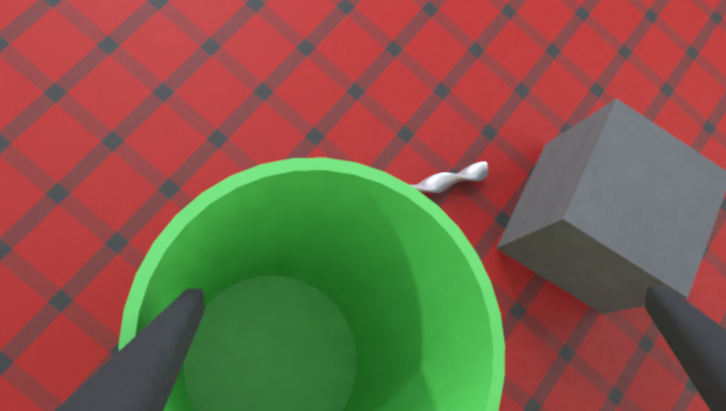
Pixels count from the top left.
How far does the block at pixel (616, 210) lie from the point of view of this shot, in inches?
It's about 9.3 in away.

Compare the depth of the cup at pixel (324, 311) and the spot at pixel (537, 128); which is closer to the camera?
Closer: the cup at pixel (324, 311)

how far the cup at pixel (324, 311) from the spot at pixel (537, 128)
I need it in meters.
They're about 0.113 m apart.

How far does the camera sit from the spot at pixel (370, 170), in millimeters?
Estimated at 181 mm.

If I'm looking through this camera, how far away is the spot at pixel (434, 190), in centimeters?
I'd say 26.9 cm.

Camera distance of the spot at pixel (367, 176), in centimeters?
Its depth is about 18.0 cm.

